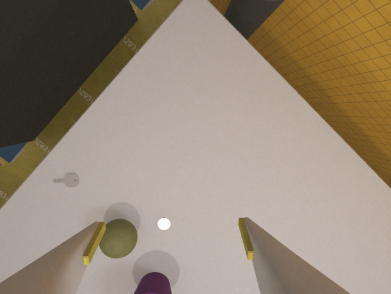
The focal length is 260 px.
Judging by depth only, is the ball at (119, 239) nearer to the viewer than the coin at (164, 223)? Yes.
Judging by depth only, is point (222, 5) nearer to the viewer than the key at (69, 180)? No.
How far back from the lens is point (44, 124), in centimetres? 124.4 cm.
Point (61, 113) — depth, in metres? 1.280 m.
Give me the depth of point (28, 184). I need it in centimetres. 46.8 cm.
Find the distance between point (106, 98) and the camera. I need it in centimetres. 45.5 cm.
